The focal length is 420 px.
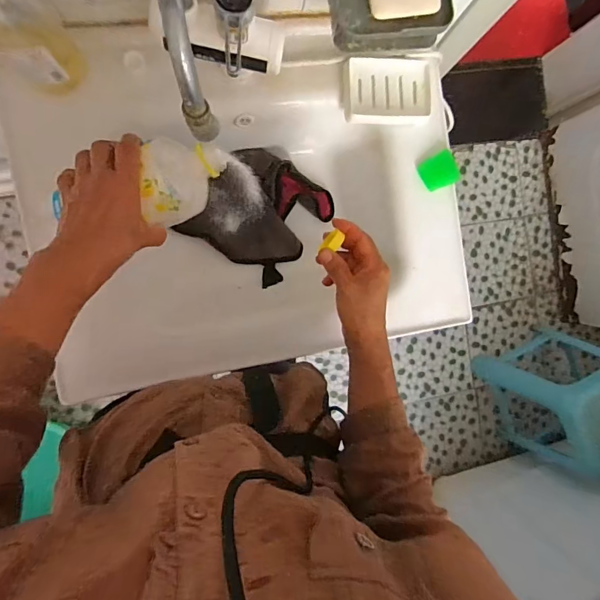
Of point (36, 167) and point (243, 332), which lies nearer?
point (36, 167)

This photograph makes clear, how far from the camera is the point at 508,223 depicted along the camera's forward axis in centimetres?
149.3

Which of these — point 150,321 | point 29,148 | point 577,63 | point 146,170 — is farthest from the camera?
point 577,63

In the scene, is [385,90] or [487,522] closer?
[385,90]

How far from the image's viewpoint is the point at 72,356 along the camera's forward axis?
59.4cm

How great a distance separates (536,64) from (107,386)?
178.7cm

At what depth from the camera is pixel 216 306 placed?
0.69 metres

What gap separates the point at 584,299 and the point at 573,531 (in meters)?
0.75

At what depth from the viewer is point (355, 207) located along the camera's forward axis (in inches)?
27.53

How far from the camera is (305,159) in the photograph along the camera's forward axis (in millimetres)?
721

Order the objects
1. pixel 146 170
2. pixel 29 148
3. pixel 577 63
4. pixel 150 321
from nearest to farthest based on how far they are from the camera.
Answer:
pixel 146 170 → pixel 29 148 → pixel 150 321 → pixel 577 63

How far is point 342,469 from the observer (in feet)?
1.51

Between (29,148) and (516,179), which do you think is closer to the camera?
(29,148)

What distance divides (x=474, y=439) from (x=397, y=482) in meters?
1.27

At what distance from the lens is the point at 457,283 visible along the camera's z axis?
0.64 meters

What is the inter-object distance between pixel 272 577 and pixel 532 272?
1578 mm

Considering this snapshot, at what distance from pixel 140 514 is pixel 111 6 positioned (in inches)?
24.63

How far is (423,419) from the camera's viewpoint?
150.1 cm

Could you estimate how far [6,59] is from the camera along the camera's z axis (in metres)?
0.48

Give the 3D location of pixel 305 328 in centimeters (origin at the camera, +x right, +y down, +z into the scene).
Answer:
(1.1, 4.6, 68.3)

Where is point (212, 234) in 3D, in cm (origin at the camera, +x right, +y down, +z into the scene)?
(-14.0, -10.7, 69.9)

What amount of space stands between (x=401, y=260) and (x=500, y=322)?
1.04 metres

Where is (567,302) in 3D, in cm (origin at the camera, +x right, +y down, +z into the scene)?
(99.0, 1.0, 148.2)
